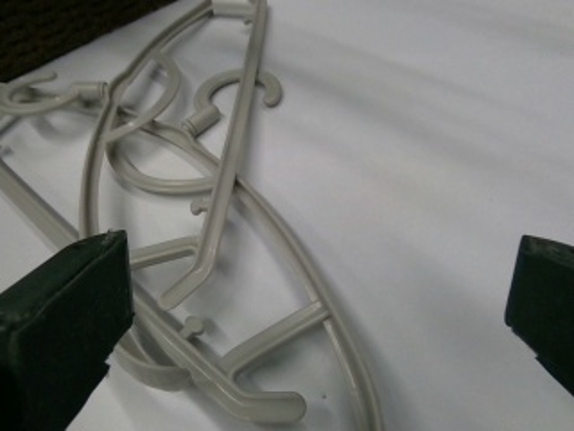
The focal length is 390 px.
**Given the spot at (564, 182) and the spot at (368, 370), return the one closer to the camera. Tell me briefly.**
The spot at (368, 370) is nearer the lens.

**Given the spot at (524, 45) and the spot at (375, 178), return the one closer to the camera. Tell me briefly.**
The spot at (375, 178) is nearer the lens.

**Given the spot at (399, 273) and the spot at (187, 76), return the one closer to the camera. Tell me briefly.**
The spot at (399, 273) is nearer the lens.

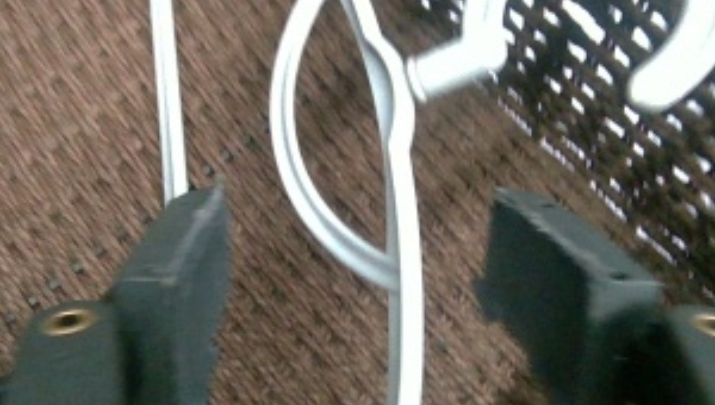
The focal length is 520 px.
**Given the spot at (573, 387) and the spot at (284, 148), return the one closer to the camera. Tell me briefly.**
The spot at (573, 387) is nearer the lens.

**Given the spot at (694, 34) and the spot at (592, 63), return the one closer to the camera. Tell me briefly.**
The spot at (694, 34) is nearer the lens.

